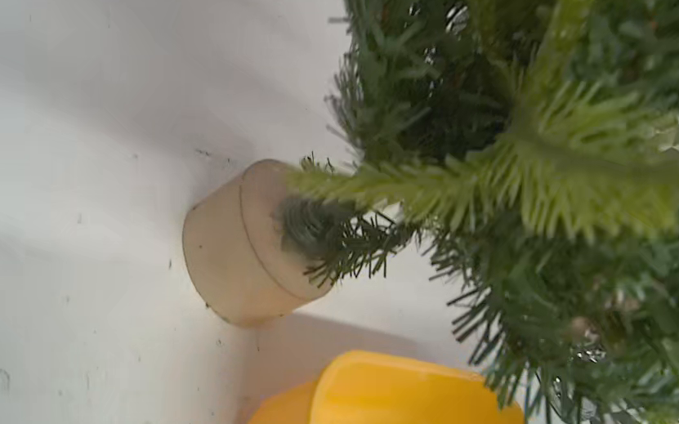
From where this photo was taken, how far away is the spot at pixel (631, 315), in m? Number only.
0.156

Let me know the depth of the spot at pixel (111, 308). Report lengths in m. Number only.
0.244

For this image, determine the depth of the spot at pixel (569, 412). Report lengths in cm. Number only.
17.0

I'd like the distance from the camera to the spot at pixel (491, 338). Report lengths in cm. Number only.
18.2

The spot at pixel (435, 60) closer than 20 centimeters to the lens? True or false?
True.

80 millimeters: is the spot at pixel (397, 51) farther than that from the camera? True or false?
True.

